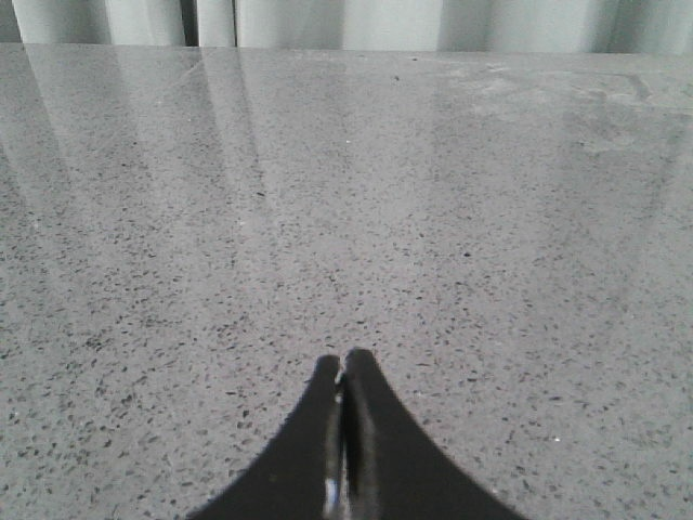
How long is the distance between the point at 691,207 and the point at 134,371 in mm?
298

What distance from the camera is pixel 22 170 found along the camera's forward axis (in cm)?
34.0

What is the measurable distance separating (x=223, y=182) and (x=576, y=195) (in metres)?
0.210

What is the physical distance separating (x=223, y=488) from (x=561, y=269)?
0.578 feet

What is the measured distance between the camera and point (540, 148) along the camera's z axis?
1.221 feet

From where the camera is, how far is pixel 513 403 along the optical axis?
18.4 centimetres

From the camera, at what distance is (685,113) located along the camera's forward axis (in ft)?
1.416

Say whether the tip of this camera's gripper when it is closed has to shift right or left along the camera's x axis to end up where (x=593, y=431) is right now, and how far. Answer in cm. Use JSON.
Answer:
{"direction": "right", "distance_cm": 7.8}

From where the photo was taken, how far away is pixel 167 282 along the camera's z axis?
0.242 meters

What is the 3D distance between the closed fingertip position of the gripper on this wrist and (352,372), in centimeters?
1.7

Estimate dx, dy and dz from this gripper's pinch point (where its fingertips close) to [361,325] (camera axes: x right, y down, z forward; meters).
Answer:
(0.004, 0.000, 0.100)

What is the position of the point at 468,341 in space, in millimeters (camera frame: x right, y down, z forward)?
(49, 37, 209)

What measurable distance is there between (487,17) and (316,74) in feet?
0.704

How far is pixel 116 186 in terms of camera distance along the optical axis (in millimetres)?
321

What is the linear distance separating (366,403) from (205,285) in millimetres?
164

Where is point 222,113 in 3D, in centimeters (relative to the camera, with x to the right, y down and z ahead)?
(-9.8, -10.9, 43.6)

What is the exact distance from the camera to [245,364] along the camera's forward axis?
0.199 metres

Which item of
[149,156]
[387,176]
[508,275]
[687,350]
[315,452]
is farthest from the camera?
[149,156]

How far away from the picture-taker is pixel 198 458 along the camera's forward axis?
166 millimetres

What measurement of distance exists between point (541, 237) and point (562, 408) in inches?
4.44

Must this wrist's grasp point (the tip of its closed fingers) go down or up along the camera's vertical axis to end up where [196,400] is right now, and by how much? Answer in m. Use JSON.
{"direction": "down", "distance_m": 0.021}

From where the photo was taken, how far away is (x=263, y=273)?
0.810ft

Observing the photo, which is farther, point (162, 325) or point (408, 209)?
point (408, 209)

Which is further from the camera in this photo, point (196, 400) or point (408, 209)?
point (408, 209)

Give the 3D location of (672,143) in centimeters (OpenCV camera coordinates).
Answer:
(23.3, -7.3, 37.9)

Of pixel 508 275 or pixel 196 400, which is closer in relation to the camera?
pixel 196 400

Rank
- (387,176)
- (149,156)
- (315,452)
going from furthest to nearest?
1. (149,156)
2. (387,176)
3. (315,452)
